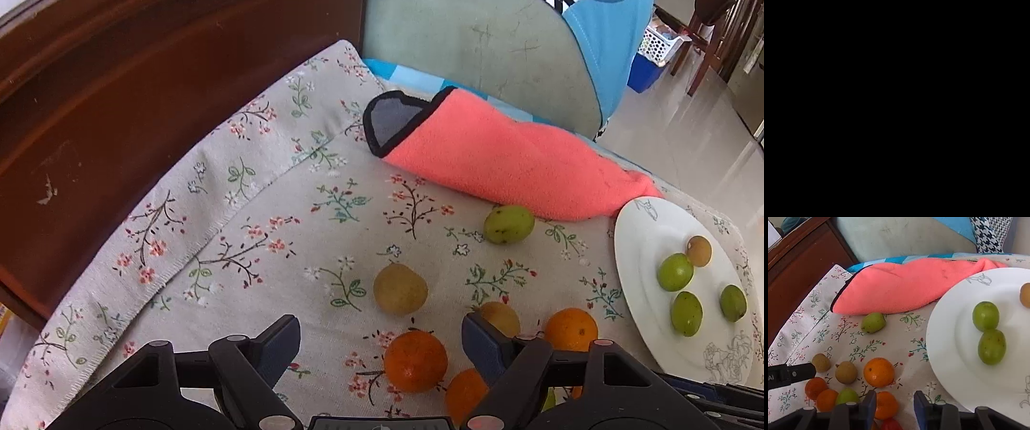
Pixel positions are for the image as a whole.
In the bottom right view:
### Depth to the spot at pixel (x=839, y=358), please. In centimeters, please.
27.0

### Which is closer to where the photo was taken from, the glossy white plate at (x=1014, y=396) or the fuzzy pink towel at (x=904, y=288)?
glossy white plate

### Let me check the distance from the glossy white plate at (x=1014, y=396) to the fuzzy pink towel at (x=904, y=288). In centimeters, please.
20.4

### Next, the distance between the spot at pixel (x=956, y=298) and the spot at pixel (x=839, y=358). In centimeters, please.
18.3

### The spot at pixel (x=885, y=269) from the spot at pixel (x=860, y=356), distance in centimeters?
17.0

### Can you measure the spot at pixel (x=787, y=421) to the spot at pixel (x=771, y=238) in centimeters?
46.1

